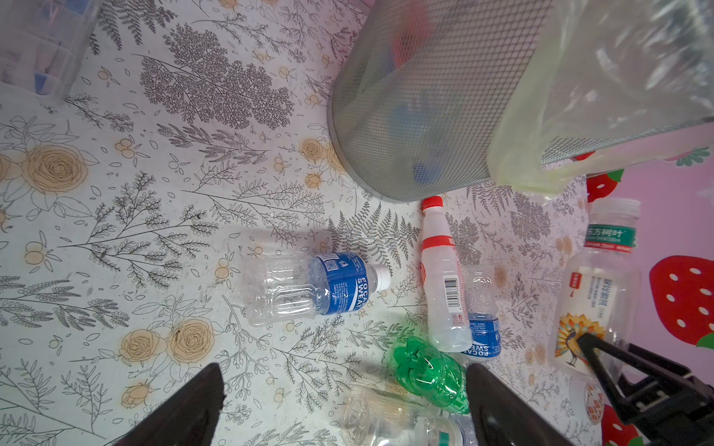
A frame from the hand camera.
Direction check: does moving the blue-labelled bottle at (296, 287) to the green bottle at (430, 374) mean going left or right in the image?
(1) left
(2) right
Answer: (2)
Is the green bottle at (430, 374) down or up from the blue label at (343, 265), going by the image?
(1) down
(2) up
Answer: (1)
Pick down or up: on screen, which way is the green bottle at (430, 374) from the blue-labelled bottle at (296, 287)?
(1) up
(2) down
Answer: (2)
